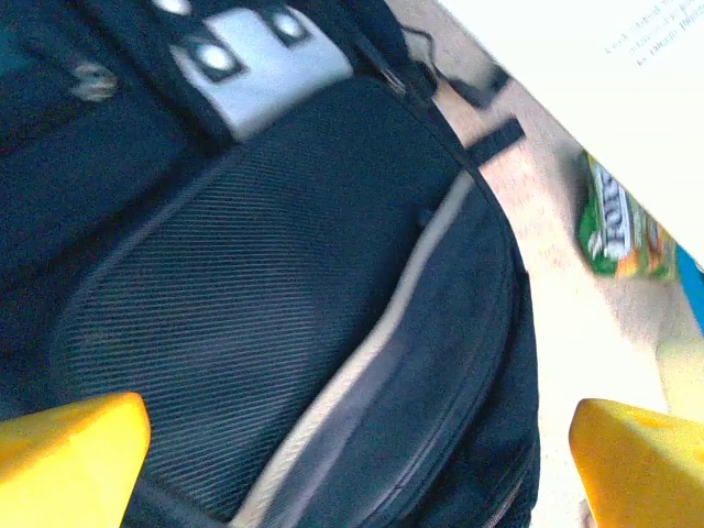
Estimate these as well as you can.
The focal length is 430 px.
How far is point (400, 405) from me, looking through this camera? Answer in millimeters. No need to be exact. Answer in JSON. Answer: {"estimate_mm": 205}
Can you tell if point (474, 253) is closer to the camera than point (246, 118)? Answer in JSON. Answer: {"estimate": false}
At what distance from the camera does point (493, 152) appear? Answer in millimeters. No need to be exact. Answer in JSON. Answer: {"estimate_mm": 387}
